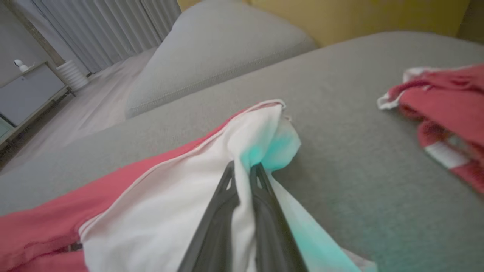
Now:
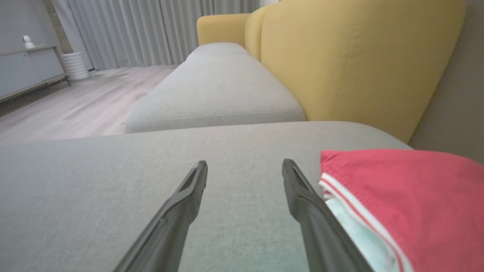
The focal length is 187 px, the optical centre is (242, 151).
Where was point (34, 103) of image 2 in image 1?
[49, 122]
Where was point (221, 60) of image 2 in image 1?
[207, 17]
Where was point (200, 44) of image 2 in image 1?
[182, 10]
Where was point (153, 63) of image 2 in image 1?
[144, 49]
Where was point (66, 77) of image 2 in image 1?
[69, 89]
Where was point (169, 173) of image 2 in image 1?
[166, 149]
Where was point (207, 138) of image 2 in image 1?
[205, 99]
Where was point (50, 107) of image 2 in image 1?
[64, 122]
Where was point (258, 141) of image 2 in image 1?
[265, 84]
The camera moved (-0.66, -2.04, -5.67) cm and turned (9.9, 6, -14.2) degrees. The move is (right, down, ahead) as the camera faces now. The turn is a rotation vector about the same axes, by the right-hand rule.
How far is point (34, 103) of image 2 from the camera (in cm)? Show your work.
Match in image 1: (49, 122)
Lens distortion: too large to triangulate
Depth ≈ 182.0 cm
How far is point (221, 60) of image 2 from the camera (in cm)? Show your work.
Match in image 1: (207, 17)
Lens distortion: small
Without the rotation = (207, 17) rotated by (-9.9, -6, 14.2) degrees = (219, 53)
Parallax in y = 53 - 60 = -7 px, too small to triangulate
Depth ≈ 110.6 cm
